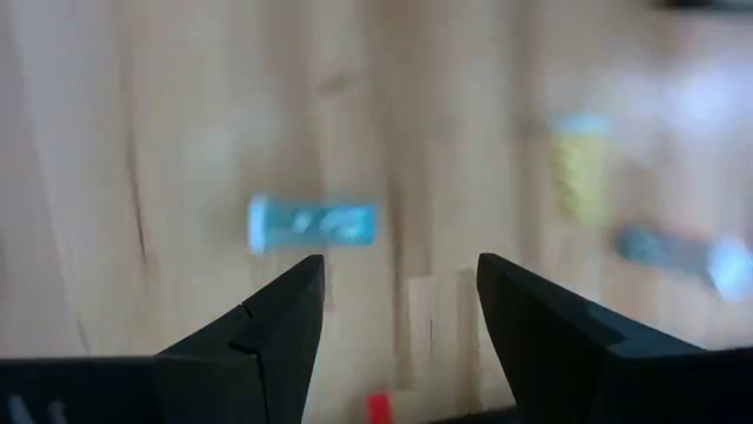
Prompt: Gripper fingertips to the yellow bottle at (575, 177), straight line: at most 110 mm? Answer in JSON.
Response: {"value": false}

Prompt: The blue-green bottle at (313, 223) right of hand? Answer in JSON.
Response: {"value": false}

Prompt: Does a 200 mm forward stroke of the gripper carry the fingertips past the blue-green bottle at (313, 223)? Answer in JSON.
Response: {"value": true}

